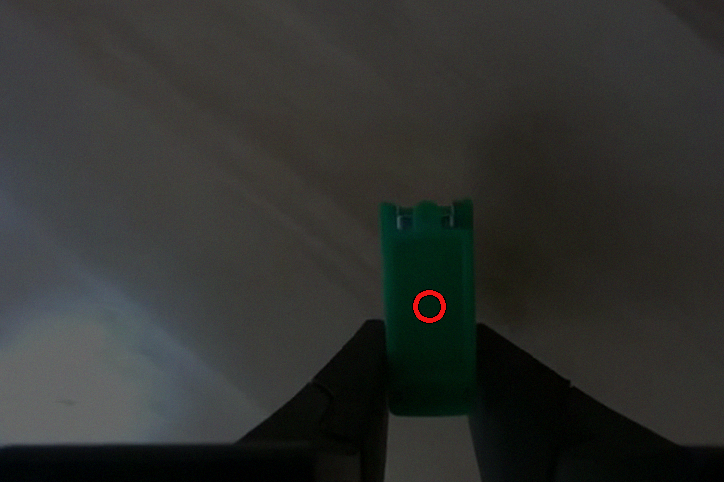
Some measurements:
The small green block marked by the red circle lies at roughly 85mm from the camera.
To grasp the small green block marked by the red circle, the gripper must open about 16mm.
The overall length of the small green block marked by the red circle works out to 38mm.
